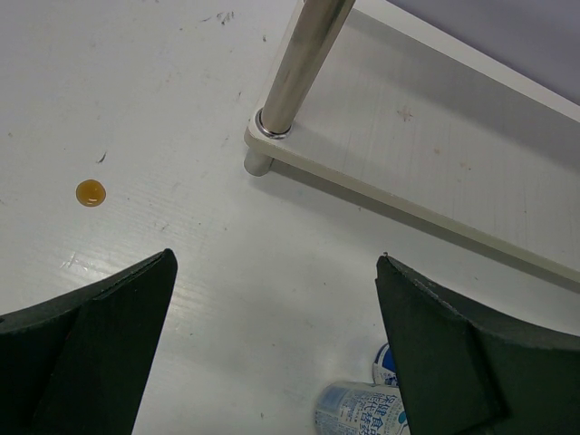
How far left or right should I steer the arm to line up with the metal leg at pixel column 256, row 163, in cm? 2.4 cm left.
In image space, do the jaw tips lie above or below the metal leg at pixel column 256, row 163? Below.
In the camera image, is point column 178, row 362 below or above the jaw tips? Below.
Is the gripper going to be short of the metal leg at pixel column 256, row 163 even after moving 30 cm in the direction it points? No.
